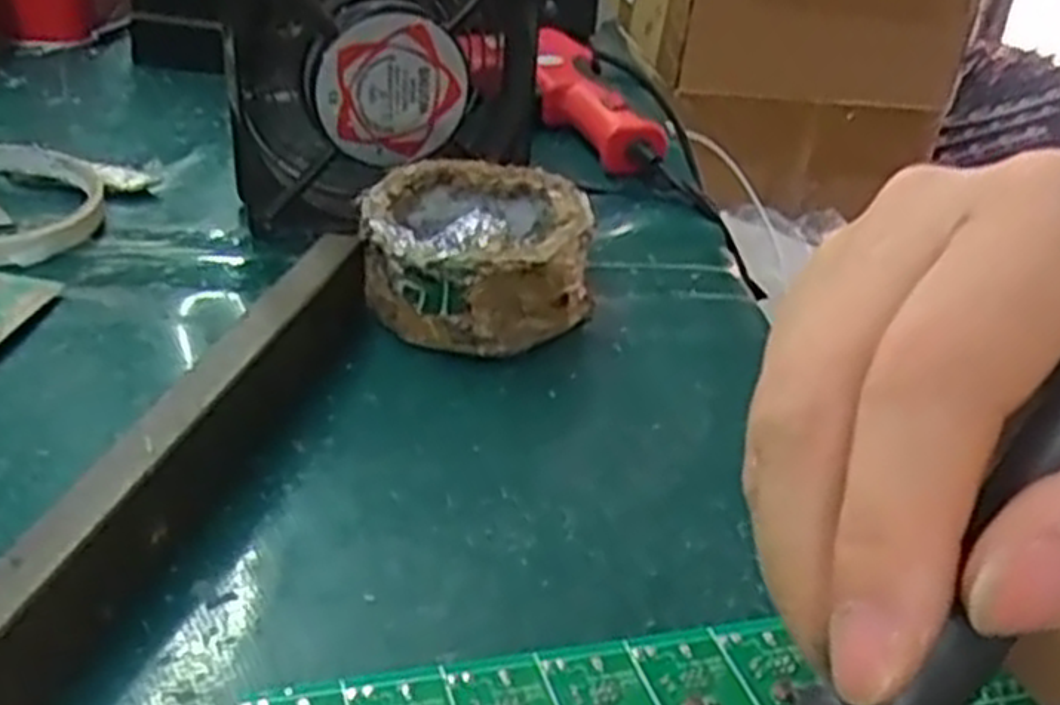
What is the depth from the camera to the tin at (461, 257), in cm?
40.5
